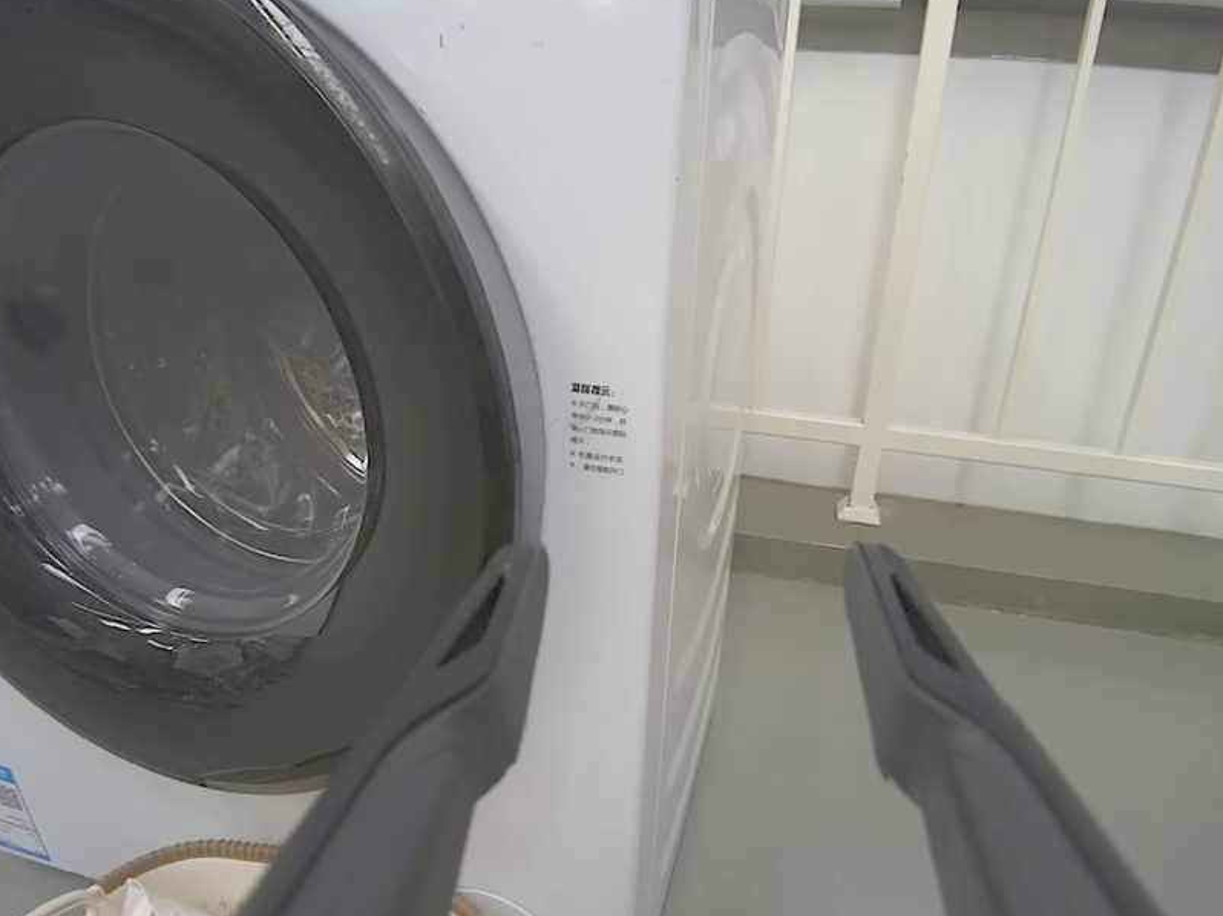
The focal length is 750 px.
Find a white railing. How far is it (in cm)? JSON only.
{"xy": [1133, 467], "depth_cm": 109.0}
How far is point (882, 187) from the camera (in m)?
1.110
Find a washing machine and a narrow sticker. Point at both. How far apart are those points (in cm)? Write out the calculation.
Washing machine: pixel (261, 179), depth ≈ 34.0 cm
Narrow sticker: pixel (601, 417), depth ≈ 36.8 cm
Gap in the image plane ≈ 18.8 cm
Depth gap = 36.8 - 34.0 = 2.8 cm
Total distance = √(gap in the image plane² + depth gap²) = √(18.8² + 2.8²) = 19.0 cm
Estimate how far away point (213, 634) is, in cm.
46.9
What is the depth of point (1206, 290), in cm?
108.1
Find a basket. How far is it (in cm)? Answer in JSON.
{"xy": [206, 873], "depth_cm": 51.2}
